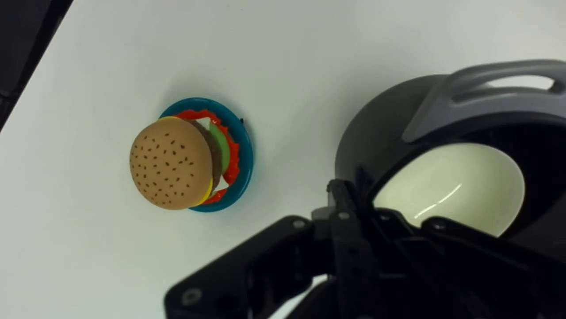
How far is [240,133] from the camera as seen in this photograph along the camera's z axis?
0.265 metres

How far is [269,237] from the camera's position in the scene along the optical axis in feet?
0.367

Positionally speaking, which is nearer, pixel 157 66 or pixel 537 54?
pixel 537 54

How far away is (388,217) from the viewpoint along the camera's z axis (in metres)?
0.126

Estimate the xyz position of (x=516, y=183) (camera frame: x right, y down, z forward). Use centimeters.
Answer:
(12.9, 1.3, 18.1)

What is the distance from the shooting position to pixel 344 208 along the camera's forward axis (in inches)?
5.29

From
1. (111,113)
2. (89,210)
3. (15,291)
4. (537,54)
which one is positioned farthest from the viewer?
(15,291)

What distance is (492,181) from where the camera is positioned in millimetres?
186

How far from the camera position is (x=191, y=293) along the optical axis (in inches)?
3.42

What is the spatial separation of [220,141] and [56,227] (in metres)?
0.240

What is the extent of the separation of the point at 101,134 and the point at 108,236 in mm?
106

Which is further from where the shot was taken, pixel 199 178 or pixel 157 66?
pixel 157 66

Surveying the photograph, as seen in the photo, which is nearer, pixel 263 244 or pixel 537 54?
pixel 263 244

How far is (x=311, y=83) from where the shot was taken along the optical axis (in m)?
0.255

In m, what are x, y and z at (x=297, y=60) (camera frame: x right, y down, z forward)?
(0.010, -0.078, 0.255)

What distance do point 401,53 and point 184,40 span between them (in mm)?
177

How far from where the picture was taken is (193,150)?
0.223 m

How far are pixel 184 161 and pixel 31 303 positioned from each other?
33.0 cm

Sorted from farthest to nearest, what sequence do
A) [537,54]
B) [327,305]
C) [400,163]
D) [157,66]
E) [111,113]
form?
[111,113], [157,66], [537,54], [400,163], [327,305]

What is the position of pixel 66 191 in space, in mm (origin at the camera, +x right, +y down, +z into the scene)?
(-229, 33, 341)

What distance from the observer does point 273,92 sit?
26.4 centimetres

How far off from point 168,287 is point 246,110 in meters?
0.198

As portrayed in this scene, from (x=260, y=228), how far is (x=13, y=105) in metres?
0.299
